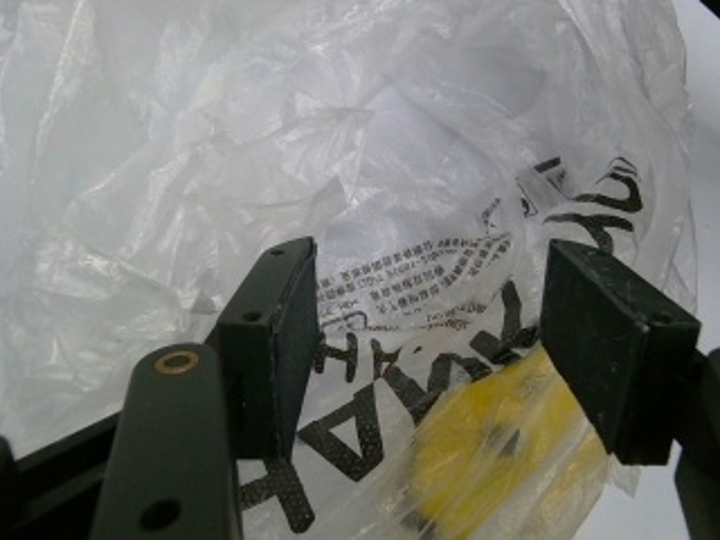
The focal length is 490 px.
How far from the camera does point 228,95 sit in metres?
0.188

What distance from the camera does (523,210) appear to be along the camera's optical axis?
0.667ft

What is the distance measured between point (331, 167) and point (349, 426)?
0.329ft

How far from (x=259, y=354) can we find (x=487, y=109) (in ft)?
0.655

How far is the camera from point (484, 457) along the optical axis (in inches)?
5.11

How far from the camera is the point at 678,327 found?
65 millimetres

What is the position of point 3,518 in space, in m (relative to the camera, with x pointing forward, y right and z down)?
(0.056, -0.040, 0.028)

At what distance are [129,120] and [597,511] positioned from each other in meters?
0.216

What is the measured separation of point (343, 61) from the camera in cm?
21.4

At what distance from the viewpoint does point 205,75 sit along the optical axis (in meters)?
0.189

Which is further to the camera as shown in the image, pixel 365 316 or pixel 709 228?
pixel 709 228

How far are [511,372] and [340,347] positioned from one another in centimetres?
4.9

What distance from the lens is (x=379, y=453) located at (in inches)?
4.87

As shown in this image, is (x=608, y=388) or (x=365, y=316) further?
(x=365, y=316)

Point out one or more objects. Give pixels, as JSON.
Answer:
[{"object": "printed film", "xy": [401, 304]}]

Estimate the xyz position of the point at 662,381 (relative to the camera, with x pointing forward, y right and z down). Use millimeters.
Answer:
(67, 43, 16)

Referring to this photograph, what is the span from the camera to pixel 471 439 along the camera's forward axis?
13.0 centimetres

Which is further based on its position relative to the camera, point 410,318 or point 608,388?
point 410,318
